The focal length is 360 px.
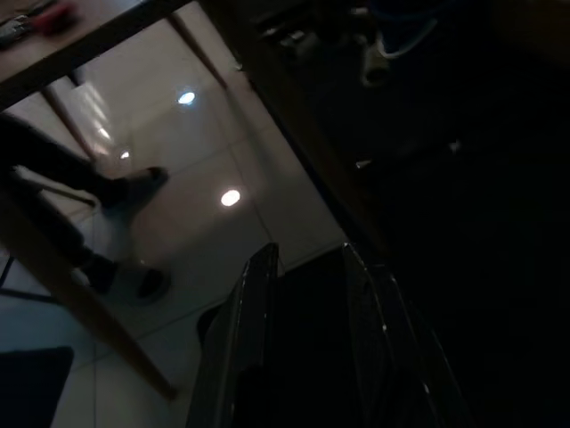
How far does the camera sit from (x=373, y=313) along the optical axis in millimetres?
79

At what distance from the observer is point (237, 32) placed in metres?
0.493

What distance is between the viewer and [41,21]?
1.222 feet

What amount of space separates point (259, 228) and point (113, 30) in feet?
2.521

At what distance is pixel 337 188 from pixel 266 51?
33.2cm

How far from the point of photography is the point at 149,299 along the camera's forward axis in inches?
40.94

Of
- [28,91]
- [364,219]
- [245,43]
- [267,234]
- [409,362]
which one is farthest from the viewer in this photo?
[267,234]

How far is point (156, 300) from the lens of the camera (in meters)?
1.030

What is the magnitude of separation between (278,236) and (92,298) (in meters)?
0.524

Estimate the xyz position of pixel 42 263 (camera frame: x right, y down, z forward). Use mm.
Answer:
(-373, 74, 552)

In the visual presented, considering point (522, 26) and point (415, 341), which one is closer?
point (415, 341)

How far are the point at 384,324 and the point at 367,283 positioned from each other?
0.049 ft

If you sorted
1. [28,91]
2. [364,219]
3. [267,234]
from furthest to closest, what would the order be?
[267,234] → [364,219] → [28,91]

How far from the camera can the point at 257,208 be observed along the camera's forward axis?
3.701 feet

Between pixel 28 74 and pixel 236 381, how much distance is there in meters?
0.406

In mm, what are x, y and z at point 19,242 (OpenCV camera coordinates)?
(-384, 39, 519)

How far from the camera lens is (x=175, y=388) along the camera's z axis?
33.96 inches

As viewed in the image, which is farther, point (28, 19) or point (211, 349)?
point (28, 19)

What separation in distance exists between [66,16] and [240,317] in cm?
43.6

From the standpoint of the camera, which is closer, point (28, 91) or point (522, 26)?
point (28, 91)

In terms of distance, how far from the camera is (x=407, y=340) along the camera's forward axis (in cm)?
7.1

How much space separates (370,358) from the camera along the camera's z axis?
0.079 m

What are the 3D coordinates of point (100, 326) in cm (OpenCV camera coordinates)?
(-34.2, 20.8, 66.8)
